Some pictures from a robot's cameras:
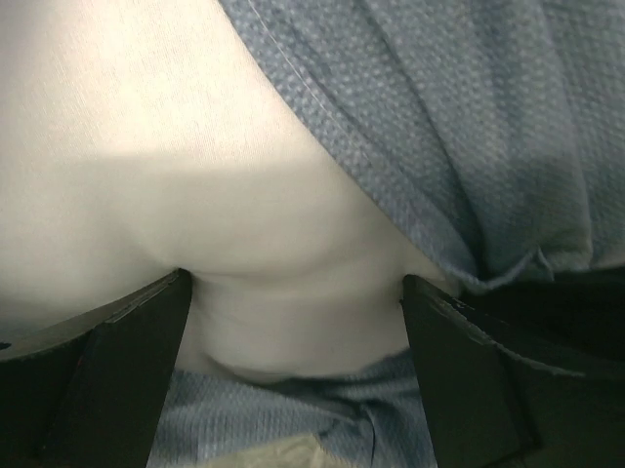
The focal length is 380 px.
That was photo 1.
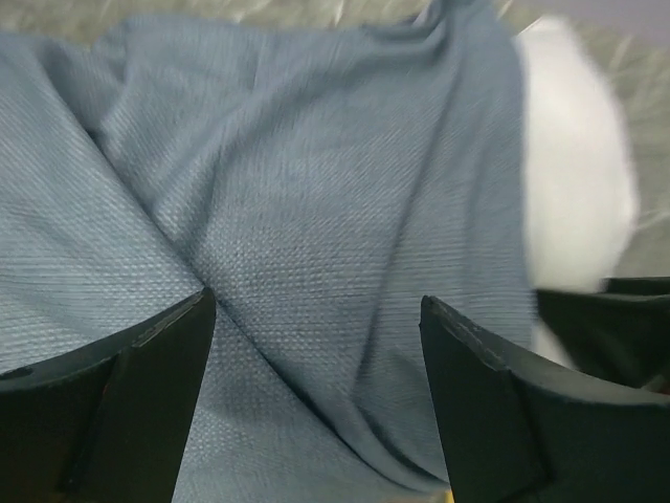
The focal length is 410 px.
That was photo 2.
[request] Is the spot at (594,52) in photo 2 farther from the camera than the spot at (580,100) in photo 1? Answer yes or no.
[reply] Yes.
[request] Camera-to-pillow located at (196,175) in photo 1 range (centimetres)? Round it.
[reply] 12 centimeters.
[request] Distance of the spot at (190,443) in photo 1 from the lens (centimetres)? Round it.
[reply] 16 centimeters.
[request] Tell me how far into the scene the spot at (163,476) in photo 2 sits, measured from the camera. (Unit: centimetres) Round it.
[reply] 10 centimeters.
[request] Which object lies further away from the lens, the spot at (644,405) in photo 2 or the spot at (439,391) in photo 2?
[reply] The spot at (439,391) in photo 2.
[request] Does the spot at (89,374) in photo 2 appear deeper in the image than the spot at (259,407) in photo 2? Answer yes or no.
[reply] No.
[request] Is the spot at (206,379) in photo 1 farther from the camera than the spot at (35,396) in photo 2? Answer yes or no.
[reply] Yes.
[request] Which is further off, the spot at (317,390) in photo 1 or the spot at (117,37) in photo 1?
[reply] The spot at (317,390) in photo 1.
